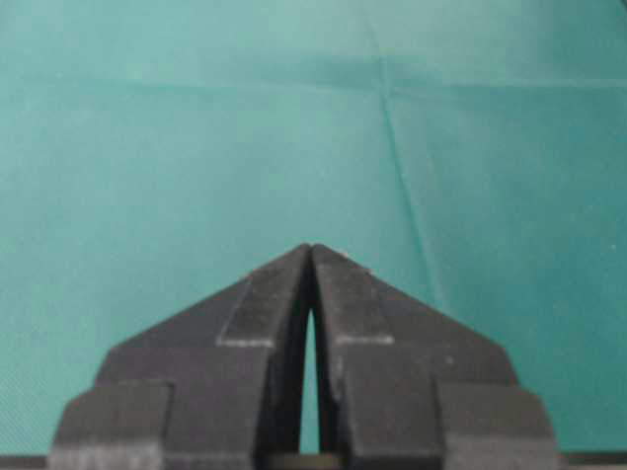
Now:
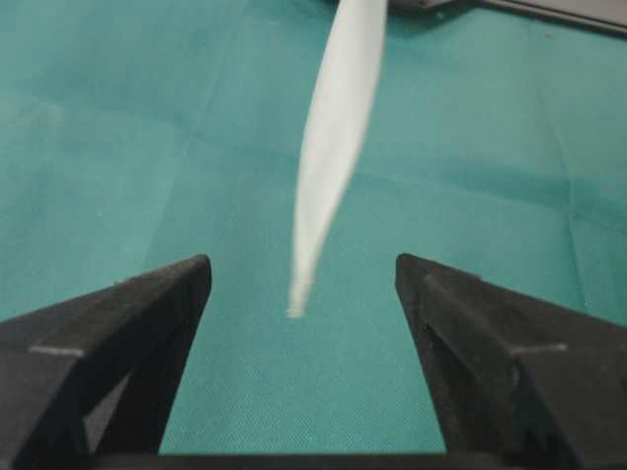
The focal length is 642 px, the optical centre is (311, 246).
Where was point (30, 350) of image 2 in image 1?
on the gripper
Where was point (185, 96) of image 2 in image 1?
out of view
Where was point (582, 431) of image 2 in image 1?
on the gripper
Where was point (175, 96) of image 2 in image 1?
out of view
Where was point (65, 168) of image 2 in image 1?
out of view
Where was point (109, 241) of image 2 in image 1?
out of view
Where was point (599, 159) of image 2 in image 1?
[414, 34]
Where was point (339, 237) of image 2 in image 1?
[138, 154]
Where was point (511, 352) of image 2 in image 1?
on the gripper
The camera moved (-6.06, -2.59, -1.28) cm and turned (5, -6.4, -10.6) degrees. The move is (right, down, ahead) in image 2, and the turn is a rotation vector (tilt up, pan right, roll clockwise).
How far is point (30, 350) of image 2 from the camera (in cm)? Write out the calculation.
Same point in image 1: it moves with the camera, so can't triangulate
Depth by eye ≈ 8.9 cm
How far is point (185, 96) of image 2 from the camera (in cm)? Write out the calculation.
Same point in image 1: out of view, so can't triangulate
Depth by eye ≈ 42.5 cm
